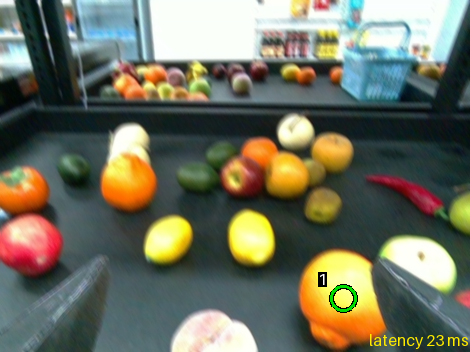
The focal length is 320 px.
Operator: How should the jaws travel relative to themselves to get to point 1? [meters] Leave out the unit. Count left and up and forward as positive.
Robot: [-0.123, -0.177, +0.150]
